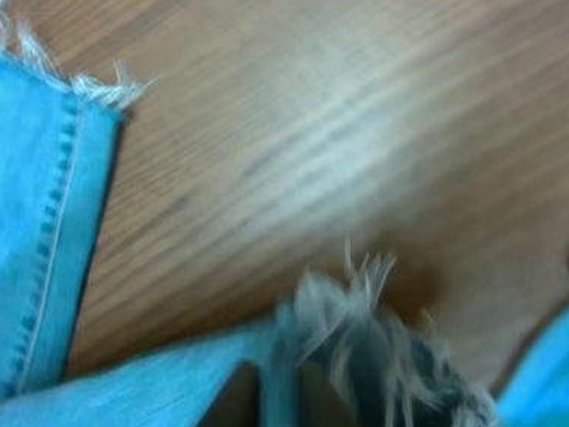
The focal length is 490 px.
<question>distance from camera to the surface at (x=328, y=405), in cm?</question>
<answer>It's 7.3 centimeters away.</answer>
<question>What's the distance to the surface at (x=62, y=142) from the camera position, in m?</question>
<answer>About 0.254 meters from the camera.</answer>
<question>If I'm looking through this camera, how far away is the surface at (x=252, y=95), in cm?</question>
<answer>About 22.9 centimeters from the camera.</answer>
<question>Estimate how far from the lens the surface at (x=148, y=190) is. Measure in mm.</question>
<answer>It's 248 millimeters away.</answer>
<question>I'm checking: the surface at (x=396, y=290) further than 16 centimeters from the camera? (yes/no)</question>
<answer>Yes</answer>
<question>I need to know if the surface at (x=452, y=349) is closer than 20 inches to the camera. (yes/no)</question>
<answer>Yes</answer>
